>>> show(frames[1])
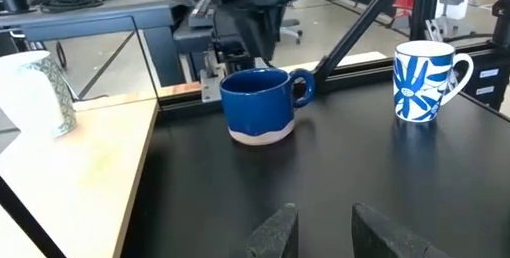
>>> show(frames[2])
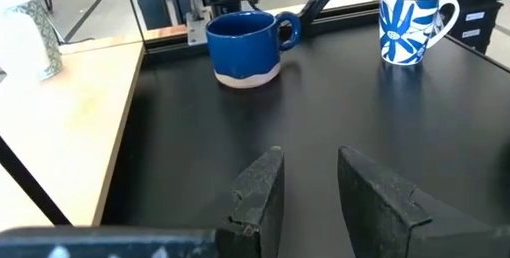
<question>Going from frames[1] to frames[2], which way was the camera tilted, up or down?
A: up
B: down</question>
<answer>B</answer>
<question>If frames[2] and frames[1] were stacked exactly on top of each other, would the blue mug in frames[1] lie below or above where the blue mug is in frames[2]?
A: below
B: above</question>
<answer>A</answer>
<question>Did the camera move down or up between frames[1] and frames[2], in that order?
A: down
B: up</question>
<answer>A</answer>
